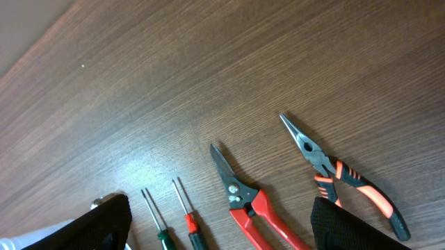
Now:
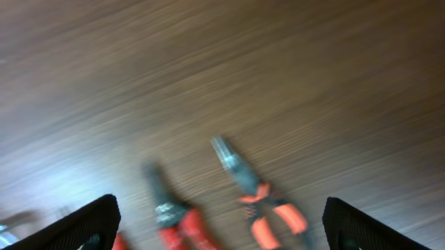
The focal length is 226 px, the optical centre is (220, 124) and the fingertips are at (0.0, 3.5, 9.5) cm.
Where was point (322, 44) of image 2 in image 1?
out of view
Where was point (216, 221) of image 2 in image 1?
[287, 203]
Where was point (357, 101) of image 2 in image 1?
out of view
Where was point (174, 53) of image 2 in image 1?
[231, 32]
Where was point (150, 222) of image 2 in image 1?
[221, 203]
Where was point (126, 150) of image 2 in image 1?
[193, 134]
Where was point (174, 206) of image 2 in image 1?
[242, 188]
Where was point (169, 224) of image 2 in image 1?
[238, 205]
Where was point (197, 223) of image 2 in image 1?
[267, 205]
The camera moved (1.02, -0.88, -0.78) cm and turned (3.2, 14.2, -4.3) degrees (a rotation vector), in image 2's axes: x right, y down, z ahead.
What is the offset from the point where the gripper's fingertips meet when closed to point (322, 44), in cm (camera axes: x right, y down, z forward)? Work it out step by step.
In image 1: out of view, so can't triangulate
Depth by eye ≈ 27.2 cm
Right of the camera = (x - centre x) · depth / focal length = (322 - 220) · 27.2 / 226 = 12.3 cm
Down from the camera = (y - centre y) · depth / focal length = (44 - 124) · 27.2 / 226 = -9.6 cm
From the fingertips = (right, down, depth) - fingertips = (12.3, -9.6, 27.2) - (0.0, 3.5, 9.5) = (12.3, -13.1, 17.7) cm
If I closed now, would that point be between the fingertips? no
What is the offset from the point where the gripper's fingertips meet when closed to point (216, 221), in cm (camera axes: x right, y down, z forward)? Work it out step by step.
In image 1: (287, 203)
Lens distortion: small
Corrected for the turn = (287, 203) rotated by (-3.2, -14.2, 4.3) degrees = (224, 217)
Shift in x = 224 - 216 = 8 px, too small to triangulate
Depth by eye ≈ 27.0 cm
Right of the camera = (x - centre x) · depth / focal length = (216 - 220) · 27.0 / 226 = -0.5 cm
Down from the camera = (y - centre y) · depth / focal length = (221 - 124) · 27.0 / 226 = 11.6 cm
From the fingertips = (right, down, depth) - fingertips = (-0.5, 11.6, 27.0) - (0.0, 3.5, 9.5) = (-0.5, 8.1, 17.5) cm
If I closed now, would that point be between the fingertips? no
